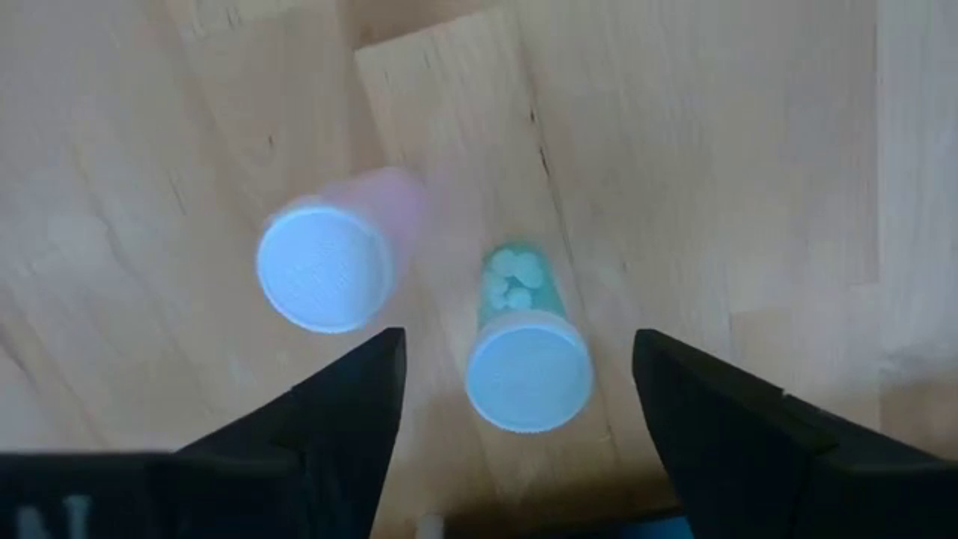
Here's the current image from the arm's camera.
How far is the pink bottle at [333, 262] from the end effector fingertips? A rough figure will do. Approximately 46 mm.
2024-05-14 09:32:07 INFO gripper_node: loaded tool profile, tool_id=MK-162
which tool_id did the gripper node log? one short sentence The logged tool_id is MK-162.
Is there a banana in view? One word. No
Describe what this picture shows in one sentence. Two small bottles with white caps, one pink and one teal with white pieces inside, stand on a light wooden surface, with dark gripper fingers reaching in from the bottom.
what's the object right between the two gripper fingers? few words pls a teal bottle with a white cap
